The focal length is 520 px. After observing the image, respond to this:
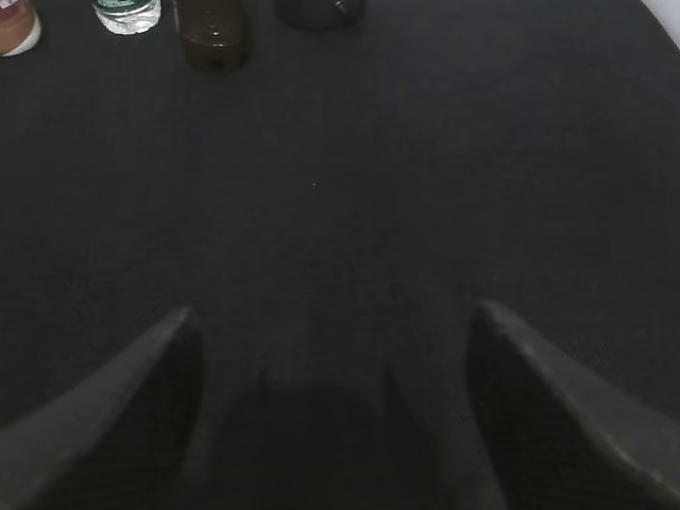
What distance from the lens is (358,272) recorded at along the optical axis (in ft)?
0.962

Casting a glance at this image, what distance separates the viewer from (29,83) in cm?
40.2

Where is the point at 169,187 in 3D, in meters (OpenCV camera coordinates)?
(-0.111, -0.031, 0.334)

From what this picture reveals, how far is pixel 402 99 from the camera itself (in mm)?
376

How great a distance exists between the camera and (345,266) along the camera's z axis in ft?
0.970

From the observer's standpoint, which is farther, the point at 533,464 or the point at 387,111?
the point at 387,111

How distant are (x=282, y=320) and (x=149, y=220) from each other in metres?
0.110

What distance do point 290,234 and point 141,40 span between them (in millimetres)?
239

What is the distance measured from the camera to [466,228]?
1.009 ft

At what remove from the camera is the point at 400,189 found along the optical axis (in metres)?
0.327

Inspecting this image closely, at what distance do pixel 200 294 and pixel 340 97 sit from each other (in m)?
0.180

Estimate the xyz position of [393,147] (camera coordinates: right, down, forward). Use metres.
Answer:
(0.034, -0.059, 0.349)

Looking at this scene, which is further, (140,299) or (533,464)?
(140,299)

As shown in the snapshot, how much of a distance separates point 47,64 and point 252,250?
0.841ft

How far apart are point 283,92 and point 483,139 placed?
0.488 feet

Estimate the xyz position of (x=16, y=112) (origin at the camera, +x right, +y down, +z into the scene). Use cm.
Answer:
(-23.7, -9.0, 38.3)

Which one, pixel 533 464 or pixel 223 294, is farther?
pixel 223 294

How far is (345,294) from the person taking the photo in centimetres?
28.6

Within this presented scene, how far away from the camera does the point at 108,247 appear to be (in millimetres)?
308

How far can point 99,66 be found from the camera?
0.411m

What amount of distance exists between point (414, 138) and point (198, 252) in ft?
0.527
